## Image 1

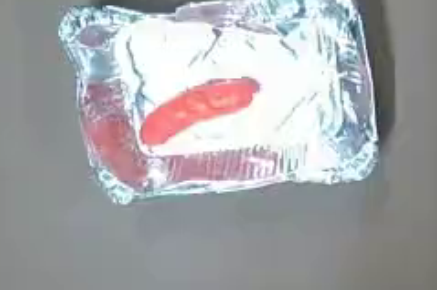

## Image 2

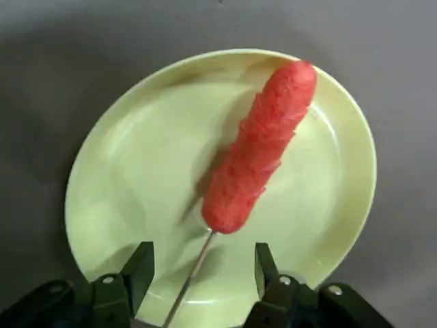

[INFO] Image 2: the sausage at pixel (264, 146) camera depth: 12.1cm
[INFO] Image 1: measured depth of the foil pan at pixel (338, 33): 53.4cm
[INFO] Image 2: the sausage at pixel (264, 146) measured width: 2.3cm
